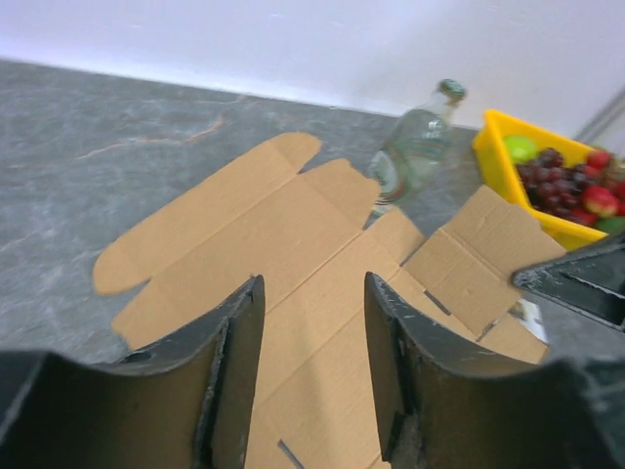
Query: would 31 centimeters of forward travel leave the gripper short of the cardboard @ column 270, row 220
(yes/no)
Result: no
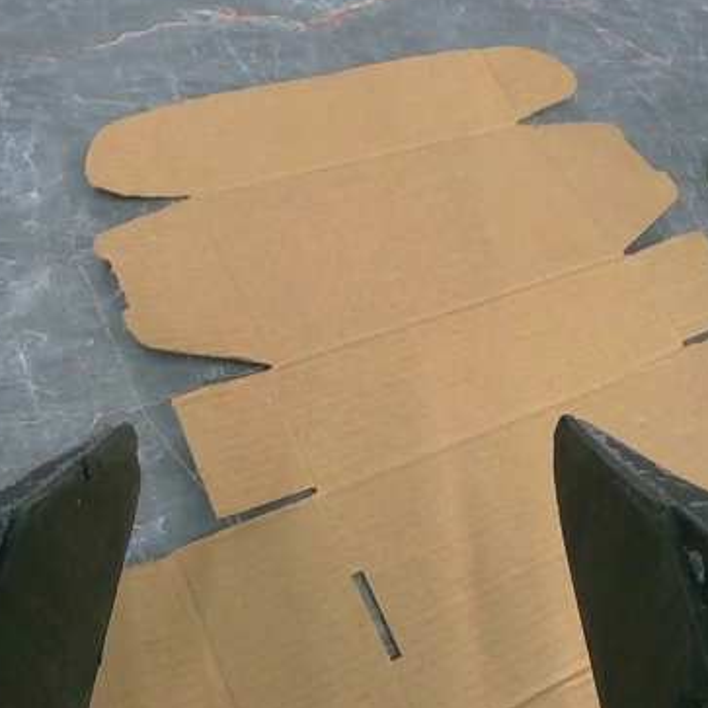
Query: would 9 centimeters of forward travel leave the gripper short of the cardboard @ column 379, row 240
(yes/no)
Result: yes
